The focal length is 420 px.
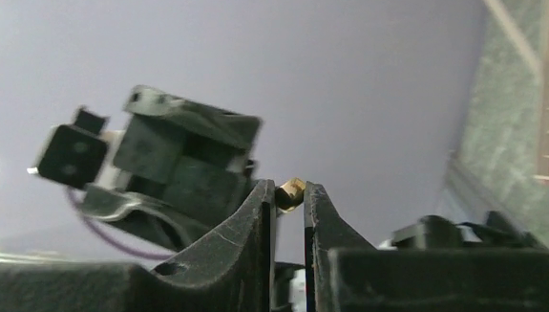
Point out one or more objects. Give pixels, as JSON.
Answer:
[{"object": "tiny gold earring", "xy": [288, 194]}]

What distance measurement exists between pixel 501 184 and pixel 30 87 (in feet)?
2.582

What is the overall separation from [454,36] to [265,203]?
65.5 cm

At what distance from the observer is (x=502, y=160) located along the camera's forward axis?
1.784 ft

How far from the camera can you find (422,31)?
0.663 metres

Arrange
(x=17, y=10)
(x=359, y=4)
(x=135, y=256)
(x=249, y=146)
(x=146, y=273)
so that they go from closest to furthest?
(x=146, y=273), (x=249, y=146), (x=359, y=4), (x=17, y=10), (x=135, y=256)

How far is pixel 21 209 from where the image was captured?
83.7cm

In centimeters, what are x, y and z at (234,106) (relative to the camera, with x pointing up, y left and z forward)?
(8.7, 6.9, 73.7)

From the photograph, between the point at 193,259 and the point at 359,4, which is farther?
the point at 359,4

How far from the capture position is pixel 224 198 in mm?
270

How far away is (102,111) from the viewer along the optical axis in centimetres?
76.1

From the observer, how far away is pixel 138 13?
2.298 feet

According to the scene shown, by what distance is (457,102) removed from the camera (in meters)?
0.694

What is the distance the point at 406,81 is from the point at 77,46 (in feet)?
1.855

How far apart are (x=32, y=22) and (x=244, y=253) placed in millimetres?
790

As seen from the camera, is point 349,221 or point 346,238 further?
point 349,221

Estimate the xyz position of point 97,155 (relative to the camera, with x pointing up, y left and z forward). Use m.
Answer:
(0.001, 0.128, 0.314)

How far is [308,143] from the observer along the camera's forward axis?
29.31 inches
